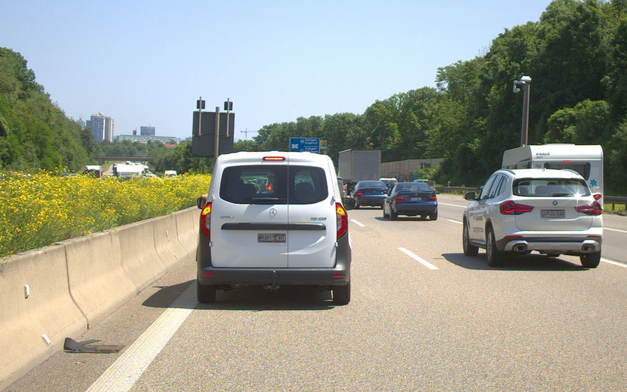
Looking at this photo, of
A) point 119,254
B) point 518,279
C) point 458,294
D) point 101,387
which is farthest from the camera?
point 518,279

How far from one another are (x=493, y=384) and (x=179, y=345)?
3.14 meters

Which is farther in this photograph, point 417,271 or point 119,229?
point 417,271

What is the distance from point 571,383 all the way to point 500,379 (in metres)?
0.52

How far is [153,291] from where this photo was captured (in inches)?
610

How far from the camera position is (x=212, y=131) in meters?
52.4

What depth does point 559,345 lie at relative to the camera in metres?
10.9

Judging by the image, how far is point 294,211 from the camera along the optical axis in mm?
13148

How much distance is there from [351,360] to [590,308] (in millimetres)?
5008

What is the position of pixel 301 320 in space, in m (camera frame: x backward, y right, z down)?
(-12.64, -0.12, 1.30)

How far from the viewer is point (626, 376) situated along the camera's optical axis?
9292 mm

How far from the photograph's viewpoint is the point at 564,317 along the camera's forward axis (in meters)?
13.2

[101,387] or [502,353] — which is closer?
[101,387]

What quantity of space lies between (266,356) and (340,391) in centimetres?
173

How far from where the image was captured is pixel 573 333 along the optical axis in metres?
11.8

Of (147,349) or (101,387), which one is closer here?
(101,387)

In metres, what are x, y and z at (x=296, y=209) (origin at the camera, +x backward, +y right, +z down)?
(-13.12, -0.19, 0.15)

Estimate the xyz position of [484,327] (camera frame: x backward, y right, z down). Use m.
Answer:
(-12.23, 1.74, 1.33)

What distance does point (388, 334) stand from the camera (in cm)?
1159

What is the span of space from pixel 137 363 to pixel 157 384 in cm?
94

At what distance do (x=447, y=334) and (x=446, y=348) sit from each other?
873 mm

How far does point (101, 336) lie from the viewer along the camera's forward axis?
36.7ft

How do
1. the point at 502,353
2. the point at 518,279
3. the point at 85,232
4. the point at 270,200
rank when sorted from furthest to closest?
the point at 518,279
the point at 270,200
the point at 85,232
the point at 502,353
